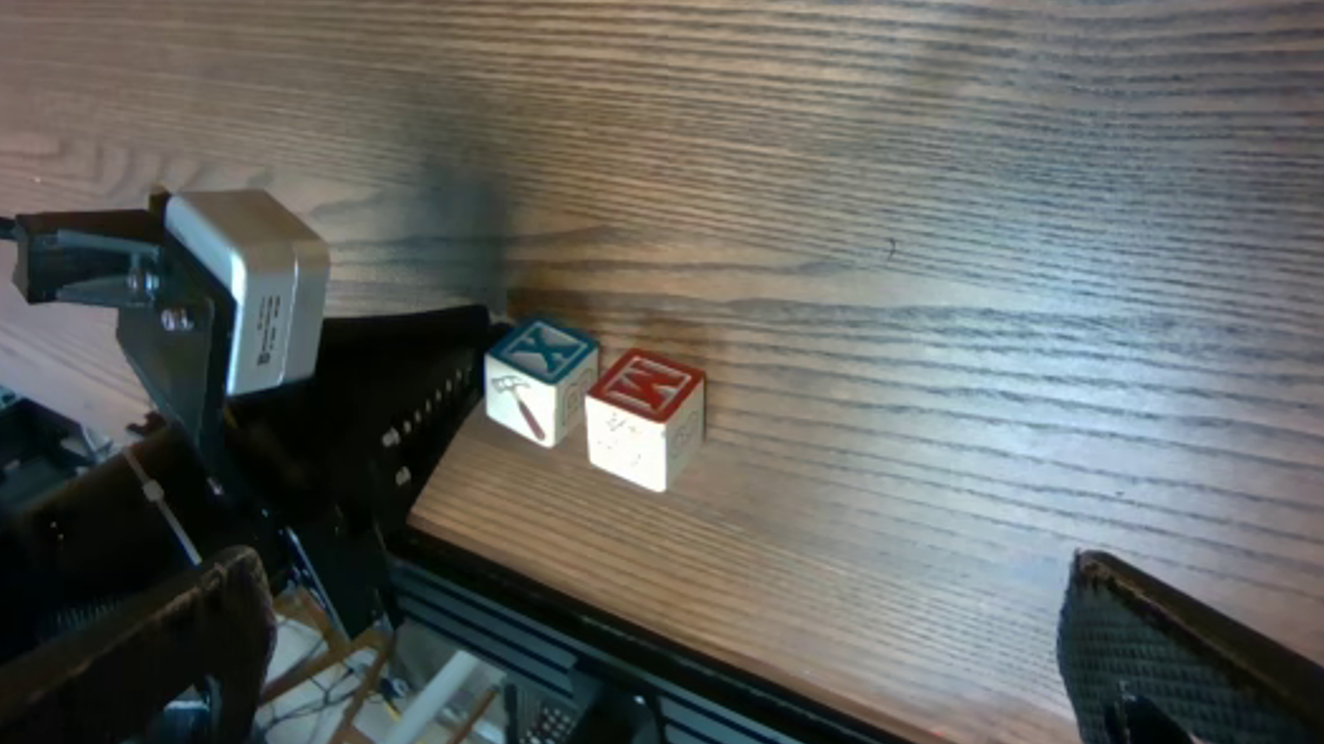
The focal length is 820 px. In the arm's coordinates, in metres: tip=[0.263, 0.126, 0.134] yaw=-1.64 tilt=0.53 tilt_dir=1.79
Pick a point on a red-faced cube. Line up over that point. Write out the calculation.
Red-faced cube: at (649, 397)
Spot straight below the gripper: (949, 163)
Offset right in the picture ~ -0.074 m
Offset up in the picture ~ -0.089 m
Picture right, in the arm's axes = (cos(yaw), sin(yaw)) = (cos(-1.64), sin(-1.64)) = (-0.069, -0.998)
Picture up, in the arm's axes = (-sin(yaw), cos(yaw)) = (0.998, -0.069)
Move = offset right * picture right + offset up * picture up = -0.074 * (-0.069, -0.998) + (-0.089) * (0.998, -0.069) = (-0.084, 0.080) m
New position = tip + move = (0.263, 0.126) + (-0.084, 0.080) = (0.179, 0.206) m
Length of the move = sqrt((-0.084)**2 + 0.080**2) = 0.116 m
Lined up before moving (within 0.02 m)? 0.116 >= 0.02, so no
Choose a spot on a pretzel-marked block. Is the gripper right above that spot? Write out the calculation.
Pretzel-marked block: at (543, 364)
Spot straight below the gripper: (949, 163)
Offset right in the picture ~ -0.117 m
Offset up in the picture ~ -0.093 m
Picture right, in the arm's axes = (cos(yaw), sin(yaw)) = (cos(-1.64), sin(-1.64)) = (-0.069, -0.998)
Picture up, in the arm's axes = (-sin(yaw), cos(yaw)) = (0.998, -0.069)
Move = offset right * picture right + offset up * picture up = -0.117 * (-0.069, -0.998) + (-0.093) * (0.998, -0.069) = (-0.085, 0.123) m
New position = tip + move = (0.263, 0.126) + (-0.085, 0.123) = (0.178, 0.249) m
Length of the move = sqrt((-0.085)**2 + 0.123**2) = 0.150 m
Lined up (within 0.02 m)? 0.150 >= 0.02, so no
